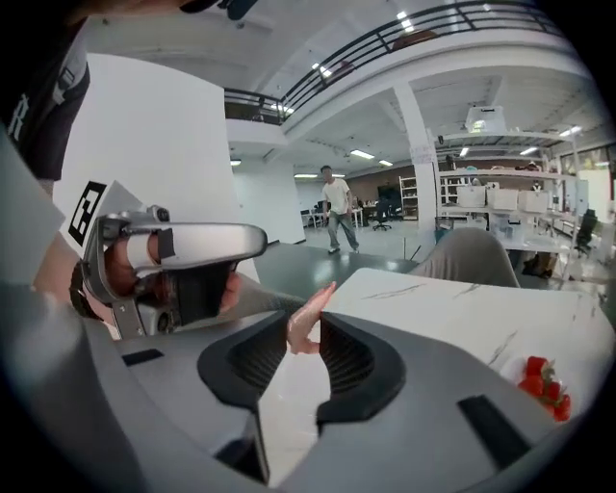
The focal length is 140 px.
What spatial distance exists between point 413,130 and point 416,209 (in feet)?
17.548

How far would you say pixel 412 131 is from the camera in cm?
122.3

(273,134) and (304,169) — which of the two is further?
(304,169)

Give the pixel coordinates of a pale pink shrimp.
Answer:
[310, 307]

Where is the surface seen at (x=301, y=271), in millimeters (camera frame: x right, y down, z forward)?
(-76, 464, 2409)

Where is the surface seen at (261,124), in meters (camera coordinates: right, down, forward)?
(-0.907, -2.402, 2.384)

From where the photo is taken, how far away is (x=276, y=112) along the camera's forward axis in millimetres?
2782

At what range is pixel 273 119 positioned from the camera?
9.221 feet

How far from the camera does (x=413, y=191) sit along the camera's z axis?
5119 millimetres

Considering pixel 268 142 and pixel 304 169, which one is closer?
pixel 268 142

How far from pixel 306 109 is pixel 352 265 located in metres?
2.868

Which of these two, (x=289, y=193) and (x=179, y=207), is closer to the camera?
(x=179, y=207)

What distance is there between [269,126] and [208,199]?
2742 millimetres

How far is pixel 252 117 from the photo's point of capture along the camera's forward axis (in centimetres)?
254.4

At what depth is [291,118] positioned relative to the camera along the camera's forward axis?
7.825ft

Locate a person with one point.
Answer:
(337, 211)

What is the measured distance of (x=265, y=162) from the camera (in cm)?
382.4

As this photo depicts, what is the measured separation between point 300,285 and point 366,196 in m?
6.033

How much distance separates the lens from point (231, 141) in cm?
211.3
